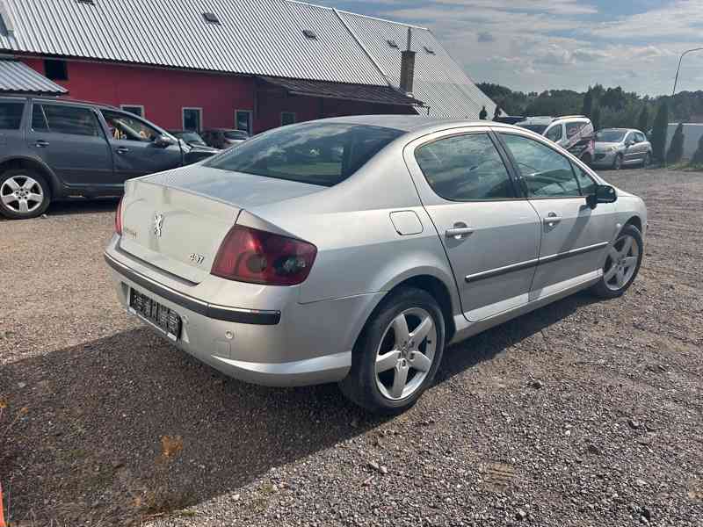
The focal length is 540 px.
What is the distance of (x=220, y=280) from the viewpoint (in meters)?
2.48

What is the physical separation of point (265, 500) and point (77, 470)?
2.89 feet

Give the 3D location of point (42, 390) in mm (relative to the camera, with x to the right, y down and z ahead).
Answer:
(-1766, 726, 3113)

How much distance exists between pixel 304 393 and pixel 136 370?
3.54 ft

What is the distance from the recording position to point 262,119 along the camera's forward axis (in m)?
23.8

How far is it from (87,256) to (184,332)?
3958 millimetres

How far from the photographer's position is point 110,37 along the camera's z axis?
19.4m

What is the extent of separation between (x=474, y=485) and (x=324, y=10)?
31.0 meters

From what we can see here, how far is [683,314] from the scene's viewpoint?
480 cm

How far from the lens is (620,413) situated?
3.15m

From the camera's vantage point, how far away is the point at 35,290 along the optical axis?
4746 mm

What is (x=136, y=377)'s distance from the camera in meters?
3.30

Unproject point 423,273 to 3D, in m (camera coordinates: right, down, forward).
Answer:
(0.38, 0.05, 2.90)

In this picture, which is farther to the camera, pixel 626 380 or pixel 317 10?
pixel 317 10

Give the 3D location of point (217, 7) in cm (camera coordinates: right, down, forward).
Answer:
(-591, -1130, 2402)

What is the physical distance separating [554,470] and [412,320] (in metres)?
1.02

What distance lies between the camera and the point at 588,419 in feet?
10.1

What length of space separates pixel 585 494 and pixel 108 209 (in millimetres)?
8457

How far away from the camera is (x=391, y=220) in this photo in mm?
2799

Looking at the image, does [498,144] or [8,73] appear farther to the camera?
[8,73]

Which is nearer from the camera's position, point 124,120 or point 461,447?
point 461,447

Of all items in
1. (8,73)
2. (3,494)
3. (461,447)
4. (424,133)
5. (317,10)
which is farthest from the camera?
(317,10)

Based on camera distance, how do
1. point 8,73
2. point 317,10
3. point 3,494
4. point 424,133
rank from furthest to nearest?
point 317,10
point 8,73
point 424,133
point 3,494
